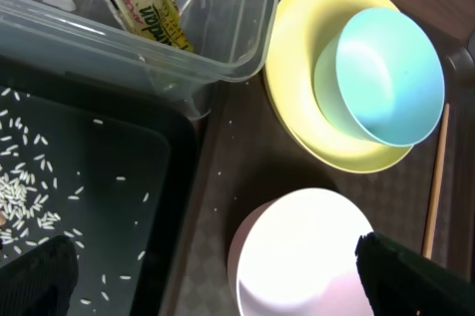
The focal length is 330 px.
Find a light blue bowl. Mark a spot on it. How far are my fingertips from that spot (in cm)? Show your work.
Where the fingertips would meet: at (211, 251), depth ≈ 9.5 cm
Light blue bowl: at (379, 86), depth ≈ 31.8 cm
Ahead = object depth - fingertip depth = 31.8 - 9.5 = 22.3 cm
Right of the fingertips ≈ 16.4 cm
Down from the fingertips ≈ -8.4 cm
Total distance = √(ahead² + right² + down²) = √(22.3² + 16.4² + (-8.4)²) = 28.9 cm
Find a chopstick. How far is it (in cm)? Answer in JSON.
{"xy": [435, 192], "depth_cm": 32.9}
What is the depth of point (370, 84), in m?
0.316
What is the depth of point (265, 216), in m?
0.218
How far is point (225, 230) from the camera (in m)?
0.251
